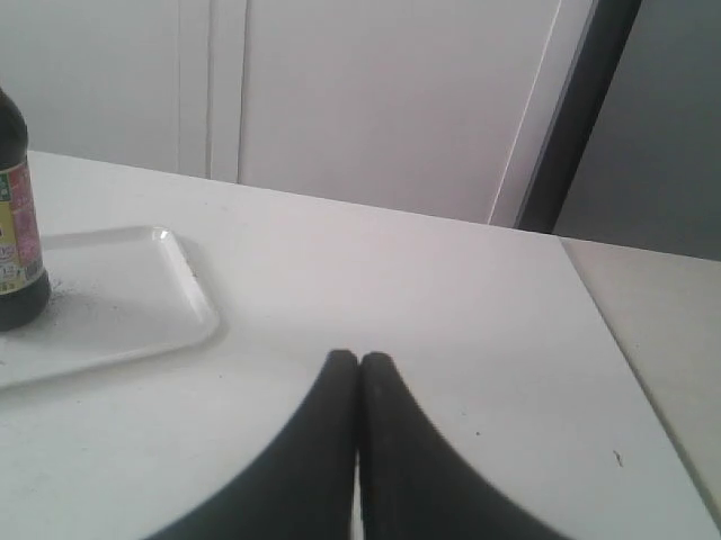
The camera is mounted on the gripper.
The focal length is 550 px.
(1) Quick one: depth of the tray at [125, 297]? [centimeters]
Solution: 48.9 cm or so.
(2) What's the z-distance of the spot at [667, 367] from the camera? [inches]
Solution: 20.7 in or so.
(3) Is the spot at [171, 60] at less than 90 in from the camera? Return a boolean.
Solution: true
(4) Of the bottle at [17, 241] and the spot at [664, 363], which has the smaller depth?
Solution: The bottle at [17, 241].
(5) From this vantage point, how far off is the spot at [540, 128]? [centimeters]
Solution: Depth: 106.7 cm.
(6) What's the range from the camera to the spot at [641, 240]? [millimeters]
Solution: That's 1059 mm.
